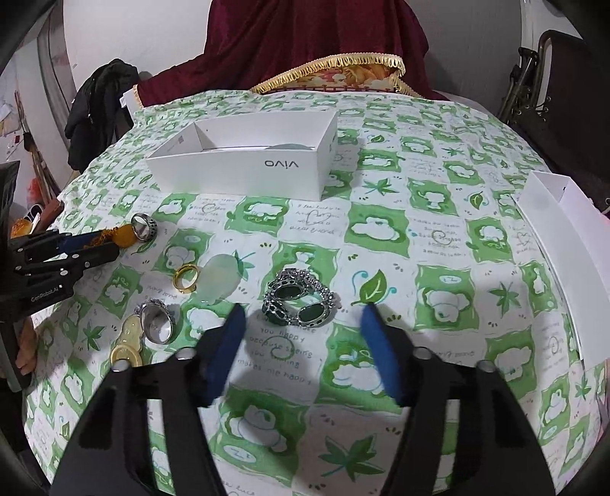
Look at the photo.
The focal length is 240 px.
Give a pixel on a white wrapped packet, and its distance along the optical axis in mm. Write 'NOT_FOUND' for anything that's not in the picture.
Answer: NOT_FOUND
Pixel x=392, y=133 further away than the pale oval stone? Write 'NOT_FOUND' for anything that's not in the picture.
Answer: yes
